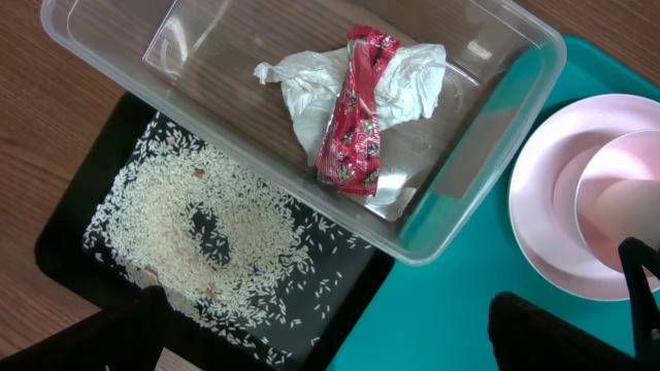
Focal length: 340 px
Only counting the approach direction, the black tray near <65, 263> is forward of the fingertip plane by 17 centimeters.
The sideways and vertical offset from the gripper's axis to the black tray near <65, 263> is 25 centimeters left and 13 centimeters down.
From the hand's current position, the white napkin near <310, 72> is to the left.
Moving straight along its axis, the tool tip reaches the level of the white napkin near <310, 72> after 20 centimeters.
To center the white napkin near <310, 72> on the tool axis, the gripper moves 2 centimeters left and 4 centimeters up.
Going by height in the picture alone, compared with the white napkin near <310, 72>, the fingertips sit lower.
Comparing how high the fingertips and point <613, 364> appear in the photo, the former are higher.
